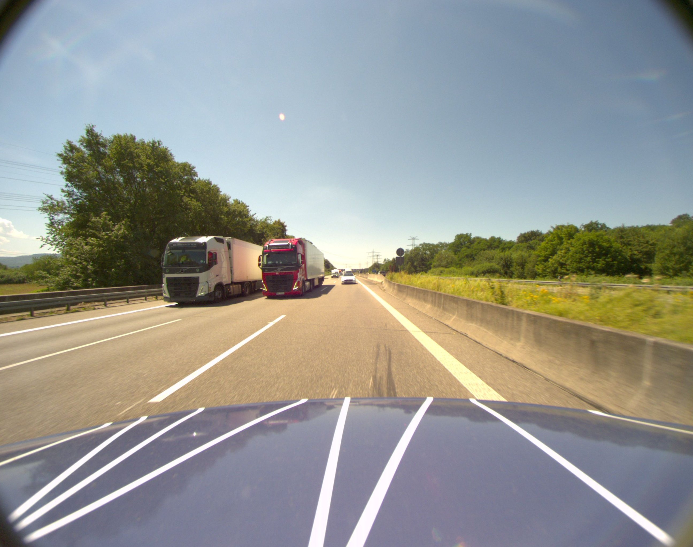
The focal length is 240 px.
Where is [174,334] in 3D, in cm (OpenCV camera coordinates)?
(-513, 172, 719)

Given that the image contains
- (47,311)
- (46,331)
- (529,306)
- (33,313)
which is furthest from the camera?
(47,311)

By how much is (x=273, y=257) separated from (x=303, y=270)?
7.42 feet

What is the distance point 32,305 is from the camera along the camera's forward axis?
33.1 ft

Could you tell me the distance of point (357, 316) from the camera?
904 cm

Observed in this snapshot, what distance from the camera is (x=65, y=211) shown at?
21.3 meters

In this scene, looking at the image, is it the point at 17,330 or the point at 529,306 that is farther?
the point at 17,330

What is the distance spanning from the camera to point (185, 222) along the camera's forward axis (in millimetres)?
24467

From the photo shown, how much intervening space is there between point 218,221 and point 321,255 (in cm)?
1360

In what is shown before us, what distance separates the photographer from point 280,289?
50.1 ft

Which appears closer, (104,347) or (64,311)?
(104,347)

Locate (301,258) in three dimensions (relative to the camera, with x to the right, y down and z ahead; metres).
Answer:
(-2.95, -1.11, 15.54)

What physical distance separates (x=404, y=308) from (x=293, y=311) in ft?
15.7

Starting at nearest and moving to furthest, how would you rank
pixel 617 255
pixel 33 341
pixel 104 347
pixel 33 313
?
pixel 104 347
pixel 33 341
pixel 33 313
pixel 617 255

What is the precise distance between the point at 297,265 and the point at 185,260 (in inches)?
249

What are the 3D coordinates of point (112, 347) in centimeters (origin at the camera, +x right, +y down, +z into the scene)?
(-581, 175, 601)

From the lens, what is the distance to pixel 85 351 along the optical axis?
5.67 metres

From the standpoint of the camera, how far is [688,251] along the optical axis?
29280 mm

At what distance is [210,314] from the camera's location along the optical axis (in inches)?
413

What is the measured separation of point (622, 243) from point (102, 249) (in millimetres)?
68582

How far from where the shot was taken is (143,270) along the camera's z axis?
73.3 feet

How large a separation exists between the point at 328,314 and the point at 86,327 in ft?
28.2
